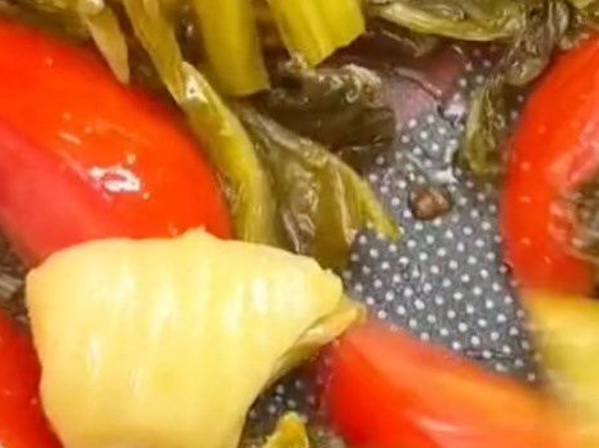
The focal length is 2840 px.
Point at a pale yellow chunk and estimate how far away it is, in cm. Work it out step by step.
Position in the image: (167, 343)
Edges: (42, 388), (338, 279)
Size in pixels = sqrt((338 - 42)^2 + (388 - 279)^2) = 315 px
Actual size: about 4.5 cm
Distance from the camera = focal length * actual size / size in pixels = 2840 * 4.5 / 315 = 40.6 cm
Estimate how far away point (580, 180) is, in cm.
43.5
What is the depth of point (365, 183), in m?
0.448
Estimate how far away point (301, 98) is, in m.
0.446
